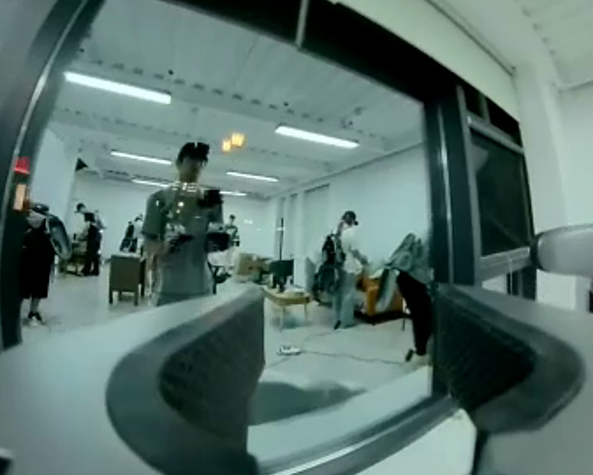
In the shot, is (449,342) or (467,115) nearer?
(449,342)

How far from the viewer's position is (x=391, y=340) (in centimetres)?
315.1

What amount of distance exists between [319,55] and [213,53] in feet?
5.467

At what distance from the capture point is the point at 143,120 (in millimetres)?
3837

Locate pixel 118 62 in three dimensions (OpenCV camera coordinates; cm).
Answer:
(-201.0, -170.5, 223.1)

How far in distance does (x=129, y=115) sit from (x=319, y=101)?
3059 mm

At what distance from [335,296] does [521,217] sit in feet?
9.090

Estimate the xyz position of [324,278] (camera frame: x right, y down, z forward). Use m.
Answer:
(0.405, 0.617, 4.011)

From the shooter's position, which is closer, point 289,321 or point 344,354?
point 344,354

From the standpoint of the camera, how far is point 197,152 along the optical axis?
62.95 inches

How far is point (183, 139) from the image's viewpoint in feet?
14.593

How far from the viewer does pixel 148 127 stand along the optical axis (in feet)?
13.593

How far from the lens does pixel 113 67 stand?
2.325 m

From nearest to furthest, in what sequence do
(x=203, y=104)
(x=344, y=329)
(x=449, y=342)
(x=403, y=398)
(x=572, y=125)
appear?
(x=449, y=342), (x=403, y=398), (x=572, y=125), (x=203, y=104), (x=344, y=329)

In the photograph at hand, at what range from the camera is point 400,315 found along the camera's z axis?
4.040 meters

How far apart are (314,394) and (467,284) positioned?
0.911 m

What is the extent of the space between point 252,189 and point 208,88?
2557mm

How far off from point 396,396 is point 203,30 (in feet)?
9.505

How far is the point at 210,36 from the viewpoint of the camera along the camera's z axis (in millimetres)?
1839

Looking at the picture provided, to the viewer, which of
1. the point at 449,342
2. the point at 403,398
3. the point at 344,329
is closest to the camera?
the point at 449,342

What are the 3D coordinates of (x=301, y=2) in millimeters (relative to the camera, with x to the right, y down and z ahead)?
(-18, -1083, 929)

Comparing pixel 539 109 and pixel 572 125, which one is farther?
pixel 572 125

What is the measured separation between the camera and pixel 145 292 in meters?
4.938
